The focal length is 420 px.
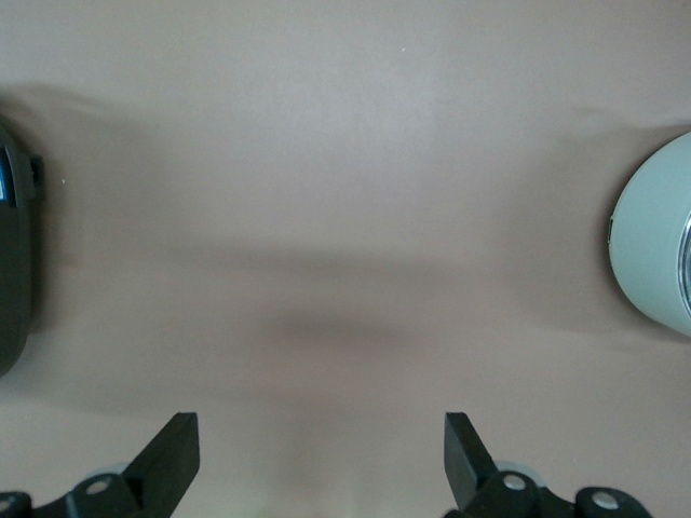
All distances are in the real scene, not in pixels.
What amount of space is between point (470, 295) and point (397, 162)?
0.193 meters

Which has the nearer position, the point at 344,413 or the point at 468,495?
the point at 468,495

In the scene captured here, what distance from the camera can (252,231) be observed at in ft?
1.717

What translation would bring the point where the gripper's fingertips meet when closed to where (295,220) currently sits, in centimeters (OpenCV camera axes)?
(-5.6, -11.6, 35.5)

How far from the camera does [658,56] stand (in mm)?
473

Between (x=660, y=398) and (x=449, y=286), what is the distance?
340mm

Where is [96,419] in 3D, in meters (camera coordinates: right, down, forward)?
(-0.357, 0.220, 0.587)

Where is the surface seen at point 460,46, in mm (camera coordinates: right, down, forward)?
(127, -247, 472)

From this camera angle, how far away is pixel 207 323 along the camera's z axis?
552mm

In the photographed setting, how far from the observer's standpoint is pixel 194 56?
47.7 cm

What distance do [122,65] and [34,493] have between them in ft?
2.029

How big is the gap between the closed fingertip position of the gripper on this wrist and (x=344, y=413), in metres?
0.442

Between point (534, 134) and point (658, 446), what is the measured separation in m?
0.476

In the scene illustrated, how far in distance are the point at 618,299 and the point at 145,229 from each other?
2.011 ft

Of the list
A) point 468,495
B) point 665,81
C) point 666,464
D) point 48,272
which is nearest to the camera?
point 468,495

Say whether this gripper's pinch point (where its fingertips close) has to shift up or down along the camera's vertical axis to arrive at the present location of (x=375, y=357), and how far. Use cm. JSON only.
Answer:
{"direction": "down", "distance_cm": 6.4}

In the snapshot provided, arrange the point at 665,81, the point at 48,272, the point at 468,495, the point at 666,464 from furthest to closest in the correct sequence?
the point at 666,464, the point at 48,272, the point at 665,81, the point at 468,495

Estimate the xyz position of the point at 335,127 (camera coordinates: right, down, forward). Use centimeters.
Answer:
(-1.6, -16.1, 49.4)

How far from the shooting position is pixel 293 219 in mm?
519

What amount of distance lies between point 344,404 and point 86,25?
0.559 m

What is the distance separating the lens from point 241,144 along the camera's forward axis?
0.499 m

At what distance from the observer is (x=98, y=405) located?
581 mm

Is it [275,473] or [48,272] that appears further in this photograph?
[275,473]

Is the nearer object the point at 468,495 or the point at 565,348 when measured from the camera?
the point at 468,495

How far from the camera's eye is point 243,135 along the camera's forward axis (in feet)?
1.631

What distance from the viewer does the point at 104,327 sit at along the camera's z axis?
1.821 feet

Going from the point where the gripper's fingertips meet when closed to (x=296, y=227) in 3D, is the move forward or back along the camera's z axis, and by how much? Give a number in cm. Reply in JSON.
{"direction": "forward", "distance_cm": 35.7}
